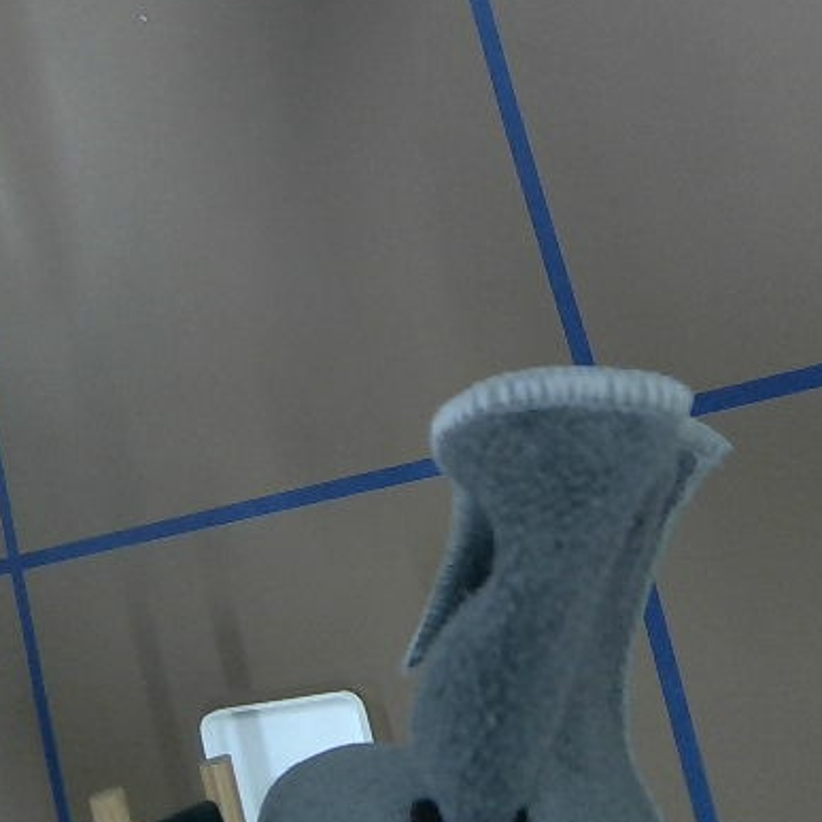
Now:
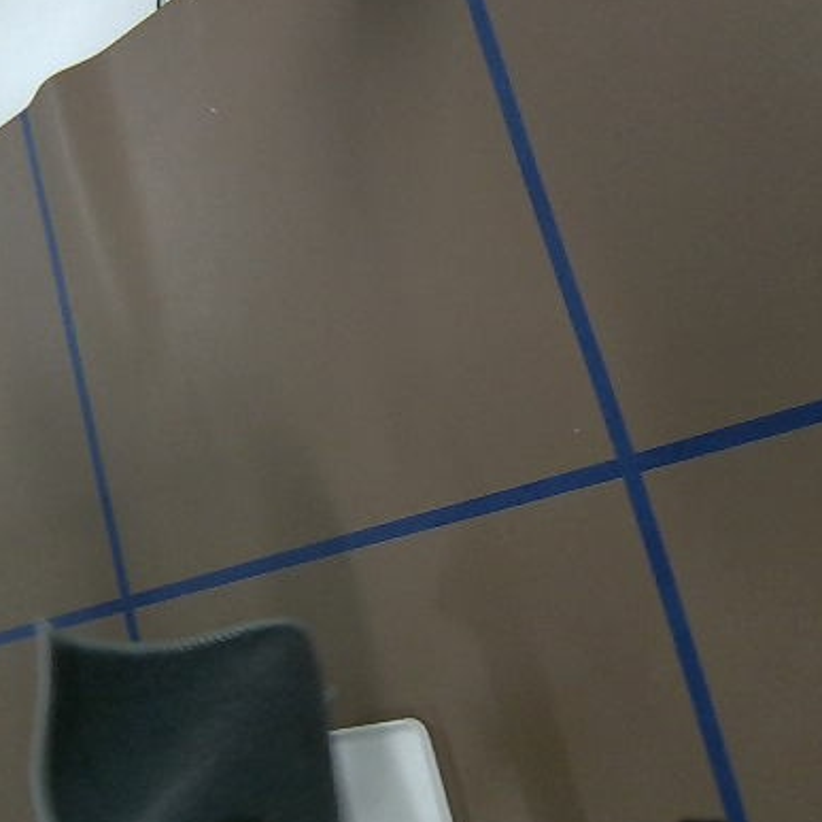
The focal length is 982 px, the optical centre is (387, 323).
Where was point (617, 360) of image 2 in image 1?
[595, 315]
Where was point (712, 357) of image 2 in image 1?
[699, 317]
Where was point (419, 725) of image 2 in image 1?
[355, 699]
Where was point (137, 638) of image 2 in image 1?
[25, 601]
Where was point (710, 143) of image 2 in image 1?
[711, 90]
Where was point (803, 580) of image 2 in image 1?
[781, 552]
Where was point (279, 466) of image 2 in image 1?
[203, 417]
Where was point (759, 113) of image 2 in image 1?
[766, 62]
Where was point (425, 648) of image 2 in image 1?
[363, 617]
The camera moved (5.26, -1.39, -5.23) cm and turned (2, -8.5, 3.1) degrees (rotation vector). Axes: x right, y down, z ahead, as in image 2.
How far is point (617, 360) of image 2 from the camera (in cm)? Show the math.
In image 1: (595, 315)
Lens distortion: small
Without the rotation = (595, 315) rotated by (-2, 8.5, -3.1) degrees = (754, 334)
Shift in x = 754 − 617 = 137 px
Pixels from centre = 754 − 387 = 367 px
Depth = (focal length × move right − pixels from centre × move ahead) ÷ shift = (982 × 5.26 − 367 × (-5.23)) ÷ 137 = (5165.32 − (-1919.41)) ÷ 137 = 7084.73 ÷ 137 = 51.7 cm
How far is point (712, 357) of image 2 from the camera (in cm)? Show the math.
In image 1: (699, 317)
Lens distortion: small
Without the rotation = (699, 317) rotated by (-2, 8.5, -3.1) degrees = (869, 330)
Shift in x = 869 − 712 = 157 px
Pixels from centre = 869 − 387 = 482 px
Depth = (focal length × move right − pixels from centre × move ahead) ÷ shift = (982 × 5.26 − 482 × (-5.23)) ÷ 157 = (5165.32 − (-2520.86)) ÷ 157 = 7686.18 ÷ 157 = 49.0 cm
